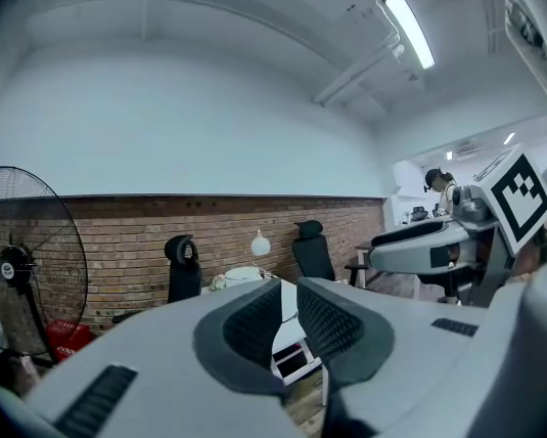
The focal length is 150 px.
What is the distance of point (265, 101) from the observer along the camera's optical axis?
130.6 cm

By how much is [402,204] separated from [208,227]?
4153 millimetres

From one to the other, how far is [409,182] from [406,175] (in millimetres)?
280

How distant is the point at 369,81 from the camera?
61.17 inches

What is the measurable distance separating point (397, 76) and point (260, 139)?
2401 mm

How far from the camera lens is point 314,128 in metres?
1.619

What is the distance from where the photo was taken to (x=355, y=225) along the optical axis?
2.037 meters

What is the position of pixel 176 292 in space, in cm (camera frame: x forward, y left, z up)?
(80.7, 57.2, -43.7)

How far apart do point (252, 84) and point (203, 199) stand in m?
1.255

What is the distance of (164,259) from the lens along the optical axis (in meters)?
0.964

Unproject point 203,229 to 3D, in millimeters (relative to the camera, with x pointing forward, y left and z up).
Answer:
(1120, 521, -86)

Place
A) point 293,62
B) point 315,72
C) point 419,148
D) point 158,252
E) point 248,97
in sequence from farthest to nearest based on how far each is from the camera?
point 419,148, point 315,72, point 293,62, point 248,97, point 158,252

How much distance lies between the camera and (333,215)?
1820 millimetres

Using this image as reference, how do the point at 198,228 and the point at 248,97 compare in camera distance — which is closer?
the point at 198,228

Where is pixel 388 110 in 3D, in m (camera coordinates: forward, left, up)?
(2.121, -2.260, 2.143)

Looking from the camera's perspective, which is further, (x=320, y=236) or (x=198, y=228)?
(x=320, y=236)

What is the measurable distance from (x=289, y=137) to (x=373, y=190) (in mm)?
1709

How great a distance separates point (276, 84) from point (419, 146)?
2622 millimetres

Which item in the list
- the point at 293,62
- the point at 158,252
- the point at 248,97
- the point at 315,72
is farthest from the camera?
the point at 315,72

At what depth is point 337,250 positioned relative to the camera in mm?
1798

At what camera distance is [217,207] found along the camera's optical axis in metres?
1.179

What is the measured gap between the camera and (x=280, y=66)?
4.569 feet

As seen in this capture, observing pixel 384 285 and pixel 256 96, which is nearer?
pixel 256 96
